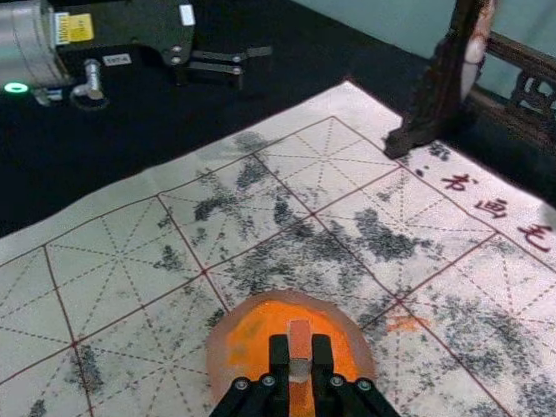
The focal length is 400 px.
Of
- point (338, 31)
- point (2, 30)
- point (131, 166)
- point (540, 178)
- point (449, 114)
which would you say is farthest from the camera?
point (338, 31)

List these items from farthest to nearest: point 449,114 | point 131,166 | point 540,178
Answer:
point 131,166
point 449,114
point 540,178

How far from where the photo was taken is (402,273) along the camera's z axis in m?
0.274

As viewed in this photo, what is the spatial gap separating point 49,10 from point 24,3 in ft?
0.050

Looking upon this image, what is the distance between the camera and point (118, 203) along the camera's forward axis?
1.134ft

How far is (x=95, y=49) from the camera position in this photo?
271 mm

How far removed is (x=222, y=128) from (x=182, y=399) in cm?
26.8

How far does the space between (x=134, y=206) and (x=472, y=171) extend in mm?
292

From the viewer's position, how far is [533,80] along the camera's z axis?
0.265 metres

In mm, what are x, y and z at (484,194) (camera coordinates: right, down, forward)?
(167, -11, 317)

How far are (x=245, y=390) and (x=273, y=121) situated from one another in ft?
1.060

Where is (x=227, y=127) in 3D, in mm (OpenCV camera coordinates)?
(-52, -84, 412)

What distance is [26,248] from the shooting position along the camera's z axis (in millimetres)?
318

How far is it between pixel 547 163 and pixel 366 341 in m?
0.230

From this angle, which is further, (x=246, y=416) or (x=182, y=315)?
(x=182, y=315)

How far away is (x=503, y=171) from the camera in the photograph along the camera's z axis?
0.332 meters

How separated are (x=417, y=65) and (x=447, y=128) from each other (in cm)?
13.6

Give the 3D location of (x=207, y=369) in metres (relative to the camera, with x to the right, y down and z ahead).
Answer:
(-0.044, 0.100, 0.241)

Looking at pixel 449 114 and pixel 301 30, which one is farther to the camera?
pixel 301 30

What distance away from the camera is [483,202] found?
31.1cm

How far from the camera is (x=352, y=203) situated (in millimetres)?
324

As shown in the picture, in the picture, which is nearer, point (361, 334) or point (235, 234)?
point (361, 334)

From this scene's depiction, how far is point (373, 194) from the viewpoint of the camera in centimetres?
32.9
